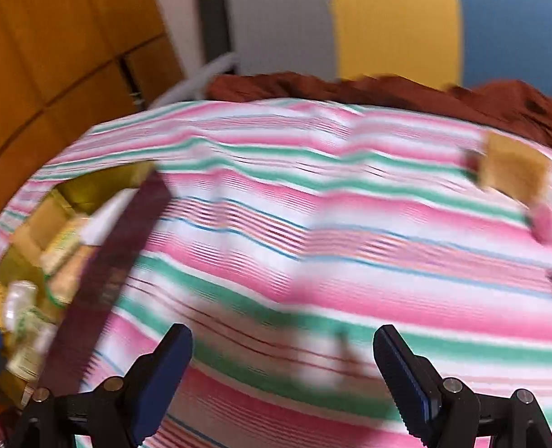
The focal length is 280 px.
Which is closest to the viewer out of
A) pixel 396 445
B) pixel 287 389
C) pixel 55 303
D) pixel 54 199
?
pixel 396 445

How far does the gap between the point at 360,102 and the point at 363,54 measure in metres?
0.497

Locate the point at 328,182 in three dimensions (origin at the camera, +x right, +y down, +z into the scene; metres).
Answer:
(0.050, -0.040, 0.259)

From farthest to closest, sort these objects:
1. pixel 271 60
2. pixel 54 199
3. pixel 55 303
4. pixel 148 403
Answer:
1. pixel 271 60
2. pixel 54 199
3. pixel 55 303
4. pixel 148 403

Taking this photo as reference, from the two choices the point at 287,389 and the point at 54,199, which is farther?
the point at 54,199

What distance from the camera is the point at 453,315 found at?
0.488 feet

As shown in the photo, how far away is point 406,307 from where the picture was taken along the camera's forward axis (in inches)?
6.32

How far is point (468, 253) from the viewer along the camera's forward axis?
0.577ft

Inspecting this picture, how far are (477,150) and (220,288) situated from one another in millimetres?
311

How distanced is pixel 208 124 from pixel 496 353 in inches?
16.92

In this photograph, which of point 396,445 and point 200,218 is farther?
point 200,218

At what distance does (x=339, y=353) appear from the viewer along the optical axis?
0.150m

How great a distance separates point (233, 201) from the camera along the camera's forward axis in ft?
0.820

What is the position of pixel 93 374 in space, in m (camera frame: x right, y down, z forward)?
(-0.152, 0.119, 0.167)

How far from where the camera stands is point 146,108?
111.2 centimetres

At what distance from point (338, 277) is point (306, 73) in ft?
2.717

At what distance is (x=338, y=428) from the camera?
0.391 ft

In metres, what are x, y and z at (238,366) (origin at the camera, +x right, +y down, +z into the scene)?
(-0.024, 0.090, 0.160)

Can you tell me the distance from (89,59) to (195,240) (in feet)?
3.549

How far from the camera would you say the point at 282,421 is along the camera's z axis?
0.129 meters

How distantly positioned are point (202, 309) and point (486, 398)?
18.1 cm

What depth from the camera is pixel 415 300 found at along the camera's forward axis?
0.533ft

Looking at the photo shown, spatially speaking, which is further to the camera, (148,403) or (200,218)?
(200,218)
